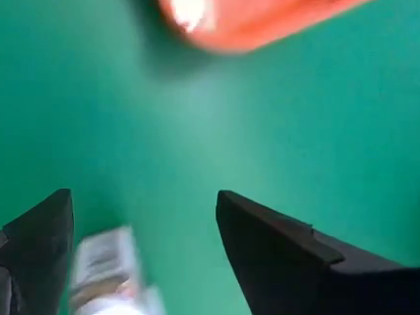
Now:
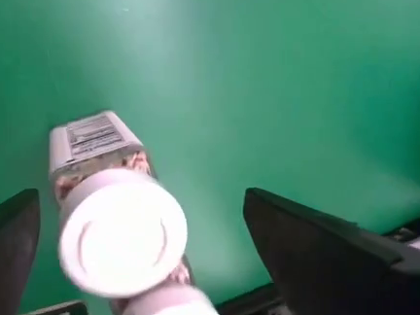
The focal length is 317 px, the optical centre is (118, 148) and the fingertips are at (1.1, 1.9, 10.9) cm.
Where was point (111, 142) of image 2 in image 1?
[111, 268]
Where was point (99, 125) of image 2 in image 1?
[108, 246]
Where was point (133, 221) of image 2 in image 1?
out of view
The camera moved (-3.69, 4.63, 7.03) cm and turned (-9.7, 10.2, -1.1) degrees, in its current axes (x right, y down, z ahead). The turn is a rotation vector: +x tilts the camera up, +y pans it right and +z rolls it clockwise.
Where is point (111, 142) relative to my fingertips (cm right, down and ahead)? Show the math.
In image 1: (111, 268)
Lens distortion: small
Without the rotation = (111, 268) rotated by (9.7, -10.2, 1.1) degrees = (54, 211)
Disparity in y = 211 - 142 = 69 px
Pixels from centre = 211 - 148 = 63 px
Depth = (focal length · move down - pixels from centre · move ahead) / disparity = (317 · 4.63 - 63 · 7.03) / 69 = (1467.71 - 442.89) / 69 = 1024.82 / 69 = 14.9 cm
Right of the camera = (x - centre x) · depth / focal length = (111 - 118) · 14.9 / 317 = -0.3 cm
Down from the camera = (y - centre y) · depth / focal length = (142 - 148) · 14.9 / 317 = -0.3 cm
Offset = (right, down, depth) - fingertips = (-0.3, -0.3, 14.9) - (1.1, 1.9, 10.9) = (-1.4, -2.2, 4.0) cm
Would closing now pinch that exact spot? no
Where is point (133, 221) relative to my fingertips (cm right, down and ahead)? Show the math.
In image 1: out of view, so can't triangulate
Estimated depth ≈ 11.1 cm
Right of the camera = (x - centre x) · depth / focal length = (133 - 118) · 11.1 / 317 = 0.5 cm
Down from the camera = (y - centre y) · depth / focal length = (221 - 148) · 11.1 / 317 = 2.6 cm
Offset = (right, down, depth) - fingertips = (0.5, 2.6, 11.1) - (1.1, 1.9, 10.9) = (-0.6, 0.7, 0.2) cm
Would closing now pinch that exact spot? yes
